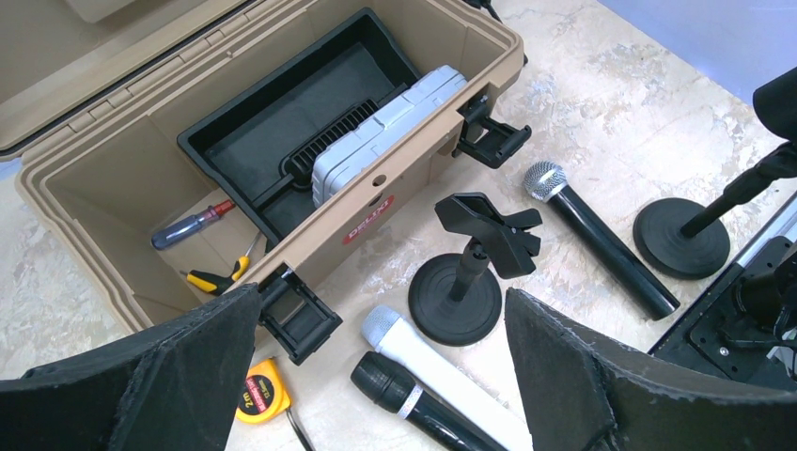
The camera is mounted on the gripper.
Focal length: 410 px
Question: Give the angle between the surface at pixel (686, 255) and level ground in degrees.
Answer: Around 2°

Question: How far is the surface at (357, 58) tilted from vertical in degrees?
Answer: Around 59°

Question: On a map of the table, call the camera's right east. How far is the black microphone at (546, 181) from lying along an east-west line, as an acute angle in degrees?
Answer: Around 52°

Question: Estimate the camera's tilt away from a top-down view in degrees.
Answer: Around 23°

